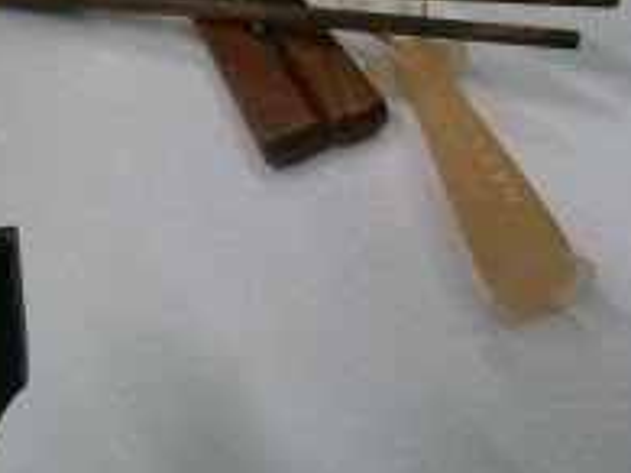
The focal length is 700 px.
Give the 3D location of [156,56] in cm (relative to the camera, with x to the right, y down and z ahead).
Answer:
(-4.8, -5.4, 20.6)

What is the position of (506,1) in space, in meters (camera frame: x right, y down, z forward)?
(0.050, -0.062, 0.186)

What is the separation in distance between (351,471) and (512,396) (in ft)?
0.112

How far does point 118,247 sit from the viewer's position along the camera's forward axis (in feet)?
0.544

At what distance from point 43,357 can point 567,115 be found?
0.451 ft

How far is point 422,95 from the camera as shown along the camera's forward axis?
0.173m

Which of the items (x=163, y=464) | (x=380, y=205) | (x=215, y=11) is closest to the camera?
(x=163, y=464)

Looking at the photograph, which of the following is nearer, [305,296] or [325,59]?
[305,296]

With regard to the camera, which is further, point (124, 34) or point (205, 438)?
point (124, 34)

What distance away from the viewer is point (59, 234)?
169mm

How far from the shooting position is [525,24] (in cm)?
20.0

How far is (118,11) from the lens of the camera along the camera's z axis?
0.220 meters

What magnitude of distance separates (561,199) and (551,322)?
0.032m

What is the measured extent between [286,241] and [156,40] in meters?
0.088

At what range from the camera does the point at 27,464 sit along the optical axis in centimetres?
13.7

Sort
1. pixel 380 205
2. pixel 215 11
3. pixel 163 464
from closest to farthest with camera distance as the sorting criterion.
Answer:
1. pixel 163 464
2. pixel 380 205
3. pixel 215 11

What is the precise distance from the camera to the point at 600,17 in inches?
7.81

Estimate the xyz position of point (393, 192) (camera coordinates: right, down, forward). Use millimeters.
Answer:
(18, -11, 169)

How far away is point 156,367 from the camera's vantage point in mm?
147

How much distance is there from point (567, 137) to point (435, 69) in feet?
0.119

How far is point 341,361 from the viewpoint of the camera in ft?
0.474

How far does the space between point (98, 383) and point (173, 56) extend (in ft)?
0.339

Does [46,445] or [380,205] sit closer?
[46,445]
